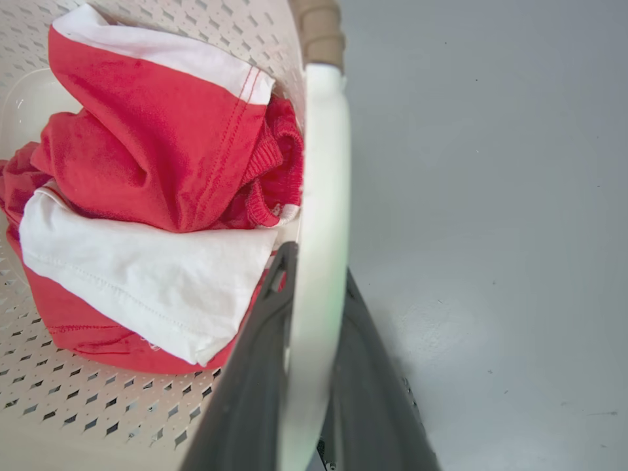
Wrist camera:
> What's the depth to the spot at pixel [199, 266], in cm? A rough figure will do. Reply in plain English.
It's 15 cm away.
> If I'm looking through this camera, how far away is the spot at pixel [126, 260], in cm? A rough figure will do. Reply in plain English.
That's 14 cm.
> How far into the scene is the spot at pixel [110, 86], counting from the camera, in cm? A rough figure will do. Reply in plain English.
Looks like 14 cm.
